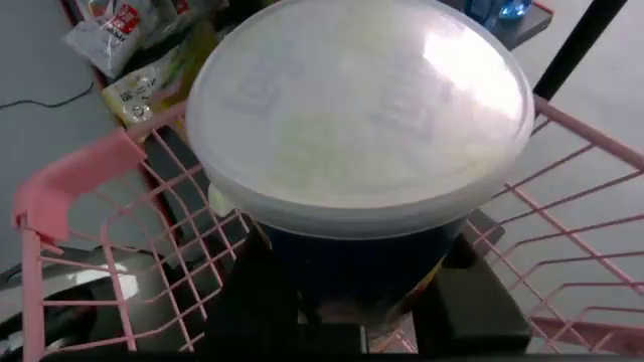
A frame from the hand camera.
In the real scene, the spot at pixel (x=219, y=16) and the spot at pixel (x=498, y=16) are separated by 0.487 m, point to point.
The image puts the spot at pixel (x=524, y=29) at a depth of 0.549 m.
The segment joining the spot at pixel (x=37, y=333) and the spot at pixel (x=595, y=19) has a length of 0.560 m.
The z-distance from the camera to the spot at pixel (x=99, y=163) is 0.229 m.
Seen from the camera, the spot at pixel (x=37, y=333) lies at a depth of 0.167 m.
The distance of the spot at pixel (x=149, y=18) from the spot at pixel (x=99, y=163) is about 0.434 m.
